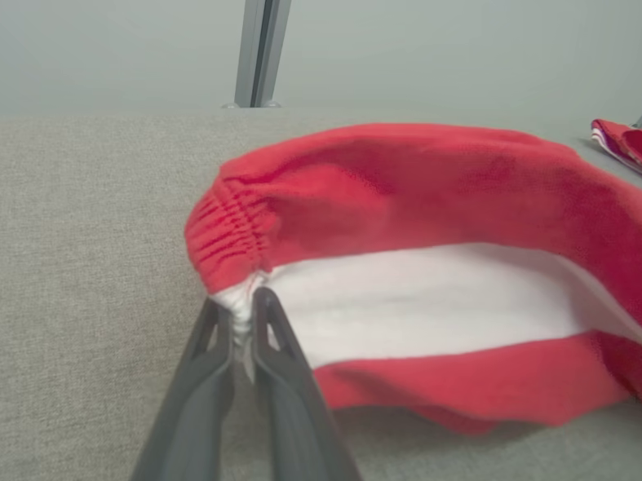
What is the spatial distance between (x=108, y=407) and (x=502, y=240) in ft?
0.517

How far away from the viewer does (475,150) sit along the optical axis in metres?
0.138

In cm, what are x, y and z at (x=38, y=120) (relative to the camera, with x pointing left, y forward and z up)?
(20.7, 26.9, 9.1)

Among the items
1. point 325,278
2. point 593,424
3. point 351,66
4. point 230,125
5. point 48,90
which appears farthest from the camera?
point 351,66

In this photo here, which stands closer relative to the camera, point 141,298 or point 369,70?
point 141,298

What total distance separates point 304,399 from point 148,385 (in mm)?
92

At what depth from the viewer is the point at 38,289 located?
0.152 m

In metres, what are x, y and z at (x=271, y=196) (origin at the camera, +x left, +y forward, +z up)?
(0.014, 0.117, 0.013)

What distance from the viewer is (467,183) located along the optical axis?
14.5 cm

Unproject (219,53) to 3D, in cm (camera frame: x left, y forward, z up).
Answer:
(15.4, 60.6, 28.4)

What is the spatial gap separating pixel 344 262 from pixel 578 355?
105 mm

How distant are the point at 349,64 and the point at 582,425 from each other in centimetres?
66.2

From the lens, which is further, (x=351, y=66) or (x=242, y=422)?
(x=351, y=66)

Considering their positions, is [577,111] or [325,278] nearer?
[325,278]

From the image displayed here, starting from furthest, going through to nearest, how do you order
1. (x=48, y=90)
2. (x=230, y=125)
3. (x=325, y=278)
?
(x=48, y=90), (x=230, y=125), (x=325, y=278)

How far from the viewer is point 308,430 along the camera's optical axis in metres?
0.064

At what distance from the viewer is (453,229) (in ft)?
0.513

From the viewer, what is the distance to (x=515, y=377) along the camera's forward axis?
0.153 m

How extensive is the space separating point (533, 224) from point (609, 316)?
53 millimetres

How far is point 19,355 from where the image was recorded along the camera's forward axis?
5.06 inches

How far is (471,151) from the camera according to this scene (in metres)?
0.138

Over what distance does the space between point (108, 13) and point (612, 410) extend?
64.2cm

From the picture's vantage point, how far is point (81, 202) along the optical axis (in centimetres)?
20.1
